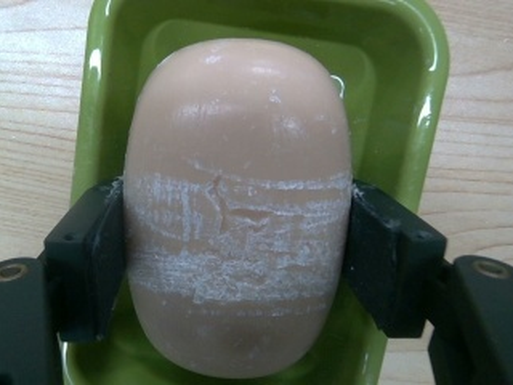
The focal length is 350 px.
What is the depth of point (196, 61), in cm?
7.2
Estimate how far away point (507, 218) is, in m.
0.127
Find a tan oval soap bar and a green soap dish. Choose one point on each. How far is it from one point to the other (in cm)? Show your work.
Tan oval soap bar: at (239, 174), depth ~ 7.0 cm
Green soap dish: at (375, 39), depth ~ 9.7 cm
Difference in the image plane ~ 5.6 cm
Depth difference = 9.7 - 7.0 = 2.7 cm
Straight-line distance = sqrt(difference in the image plane**2 + depth difference**2) = sqrt(5.6**2 + 2.7**2) = 6.2 cm
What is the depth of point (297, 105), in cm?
7.0
